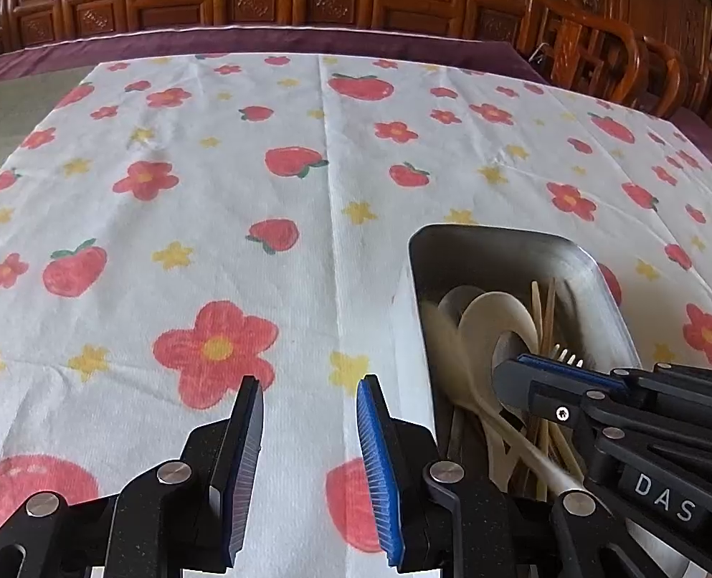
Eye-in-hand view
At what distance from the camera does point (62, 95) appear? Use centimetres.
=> 44.2 cm
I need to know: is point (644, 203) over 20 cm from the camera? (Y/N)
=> Y
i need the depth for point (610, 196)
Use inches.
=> 16.0 in
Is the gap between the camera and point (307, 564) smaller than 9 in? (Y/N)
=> Y
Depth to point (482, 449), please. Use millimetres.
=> 206 mm
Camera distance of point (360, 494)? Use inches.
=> 7.5 in
